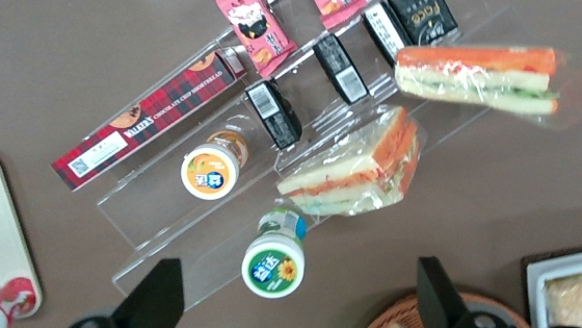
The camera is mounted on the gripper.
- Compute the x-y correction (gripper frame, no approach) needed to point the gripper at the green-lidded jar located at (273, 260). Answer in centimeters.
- Move 4.0 centimeters left and 9.2 centimeters down.
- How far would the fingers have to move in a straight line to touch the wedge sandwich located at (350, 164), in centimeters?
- 17.3 centimeters in a straight line.
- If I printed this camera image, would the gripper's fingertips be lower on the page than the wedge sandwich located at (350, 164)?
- Yes.
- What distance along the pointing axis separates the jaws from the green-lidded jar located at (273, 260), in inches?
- 7.3 inches.
